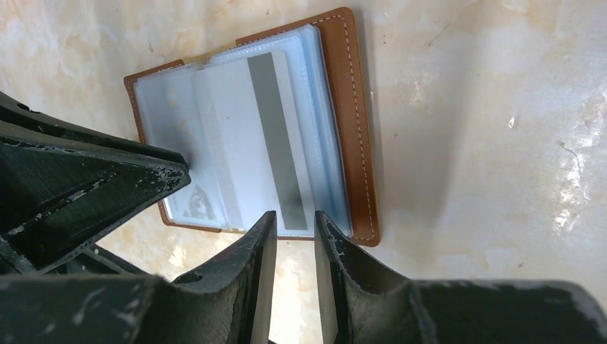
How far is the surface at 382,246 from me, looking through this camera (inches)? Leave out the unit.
5.8
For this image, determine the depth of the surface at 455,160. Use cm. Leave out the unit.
12.1
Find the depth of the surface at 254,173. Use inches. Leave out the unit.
6.2
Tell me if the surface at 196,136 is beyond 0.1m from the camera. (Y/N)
Y
